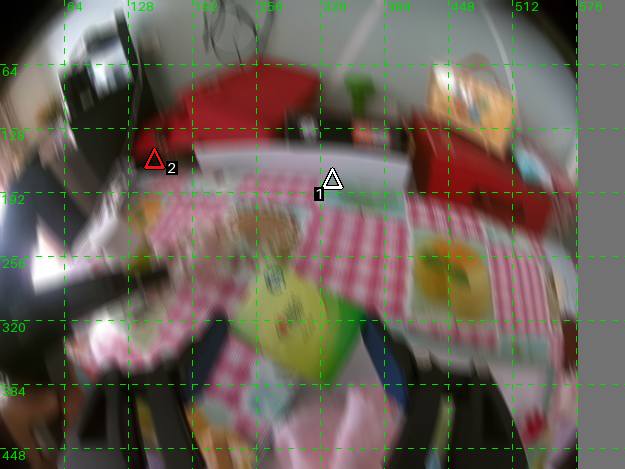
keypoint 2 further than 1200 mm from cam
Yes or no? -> no
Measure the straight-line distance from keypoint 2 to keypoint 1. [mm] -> 614 mm
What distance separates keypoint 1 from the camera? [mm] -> 339 mm
